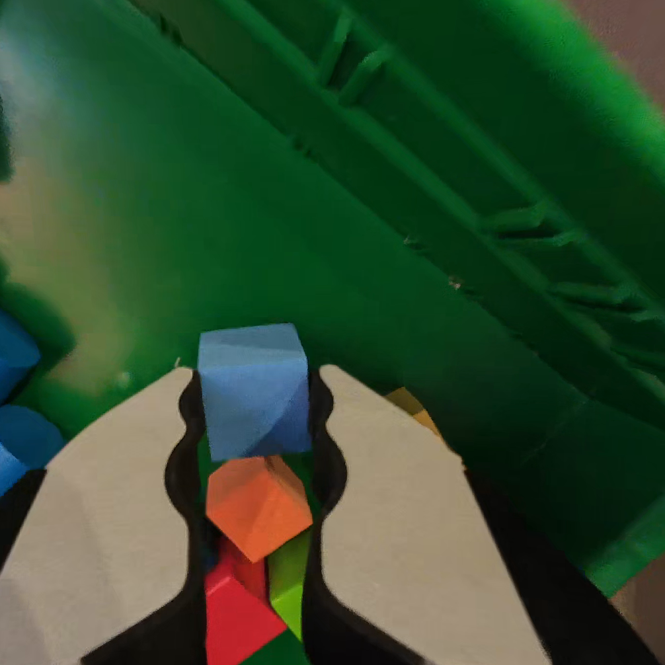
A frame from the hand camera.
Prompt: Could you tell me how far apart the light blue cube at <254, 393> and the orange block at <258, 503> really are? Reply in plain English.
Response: It comes to 5.5 centimetres.

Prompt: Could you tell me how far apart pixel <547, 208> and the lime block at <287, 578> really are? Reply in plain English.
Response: It comes to 13.5 centimetres.

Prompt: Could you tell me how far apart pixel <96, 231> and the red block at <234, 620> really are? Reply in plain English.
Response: It comes to 13.5 centimetres.

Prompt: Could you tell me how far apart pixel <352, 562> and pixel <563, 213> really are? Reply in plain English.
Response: It comes to 7.2 centimetres.

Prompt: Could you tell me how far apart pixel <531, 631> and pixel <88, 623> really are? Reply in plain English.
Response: It comes to 5.6 centimetres.

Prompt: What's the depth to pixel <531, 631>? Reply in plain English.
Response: I'd estimate 6.5 centimetres.

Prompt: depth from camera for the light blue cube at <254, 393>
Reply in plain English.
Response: Roughly 12.3 centimetres from the viewpoint.

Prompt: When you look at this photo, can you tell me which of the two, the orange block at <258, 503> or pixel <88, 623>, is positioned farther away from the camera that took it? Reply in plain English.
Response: I'd go with the orange block at <258, 503>.

